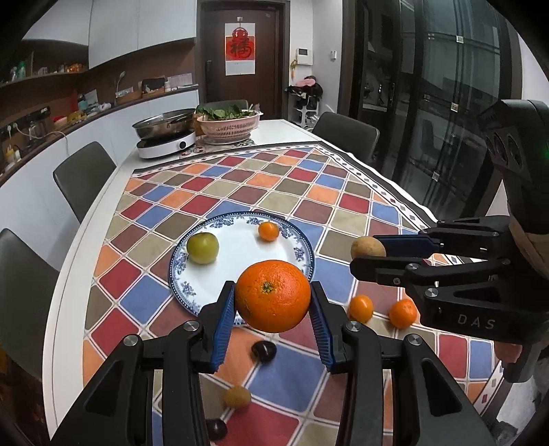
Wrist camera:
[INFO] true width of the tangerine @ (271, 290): 3.9 centimetres
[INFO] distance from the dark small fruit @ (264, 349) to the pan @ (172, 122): 72.2 centimetres
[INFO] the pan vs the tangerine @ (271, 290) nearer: the tangerine
